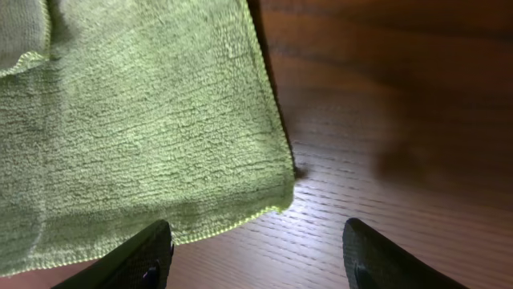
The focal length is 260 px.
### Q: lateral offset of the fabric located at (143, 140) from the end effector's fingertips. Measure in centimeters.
left by 6.3

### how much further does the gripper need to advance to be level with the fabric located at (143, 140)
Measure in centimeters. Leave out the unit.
6.2

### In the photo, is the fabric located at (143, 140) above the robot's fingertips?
yes

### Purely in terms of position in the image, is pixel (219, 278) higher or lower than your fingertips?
lower

